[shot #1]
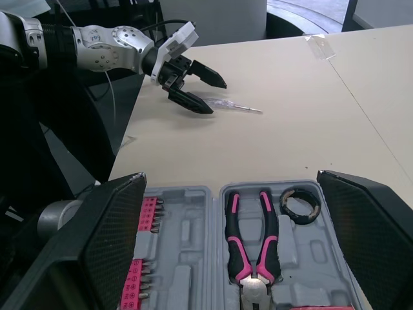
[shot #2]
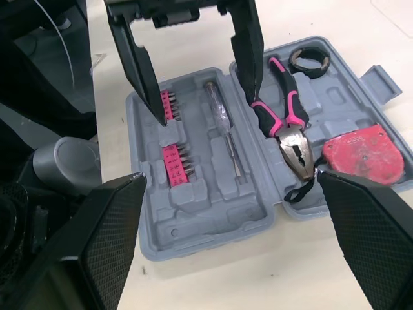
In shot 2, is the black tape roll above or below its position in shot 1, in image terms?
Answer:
above
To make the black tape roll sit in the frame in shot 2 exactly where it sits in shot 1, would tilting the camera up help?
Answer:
yes
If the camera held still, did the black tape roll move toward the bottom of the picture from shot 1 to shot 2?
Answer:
no
